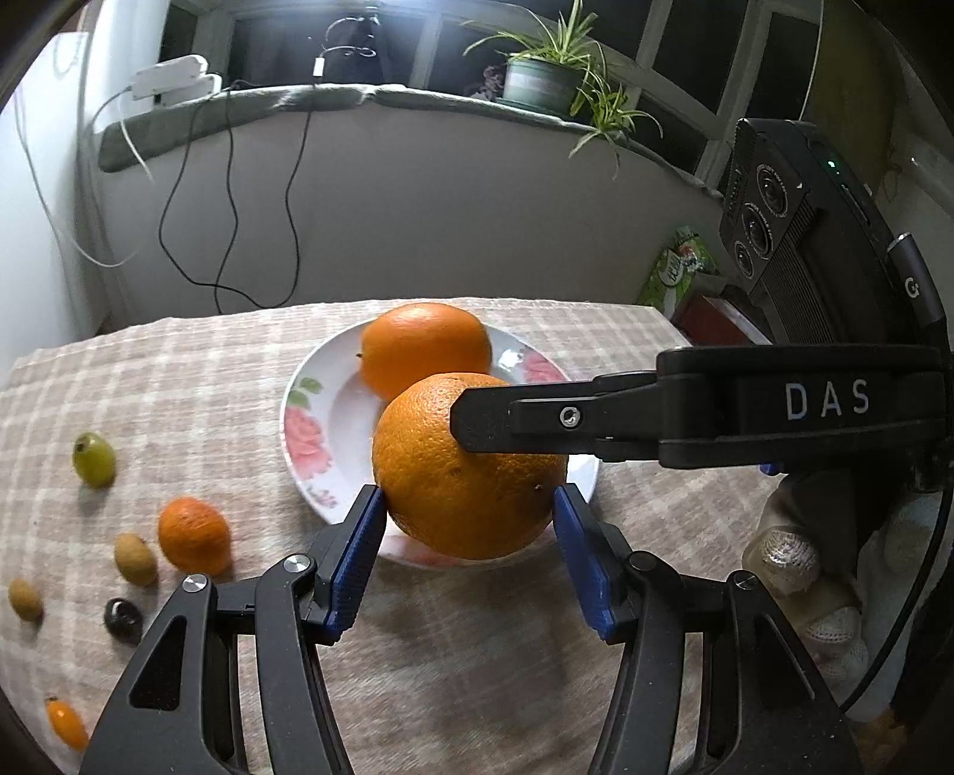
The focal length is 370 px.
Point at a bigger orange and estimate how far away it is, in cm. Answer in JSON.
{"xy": [465, 504], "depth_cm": 10.8}
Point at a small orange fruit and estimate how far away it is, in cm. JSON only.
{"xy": [412, 343], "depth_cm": 18.8}
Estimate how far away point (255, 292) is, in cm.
50.7
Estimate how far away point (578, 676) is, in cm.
13.5
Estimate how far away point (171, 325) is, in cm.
23.8
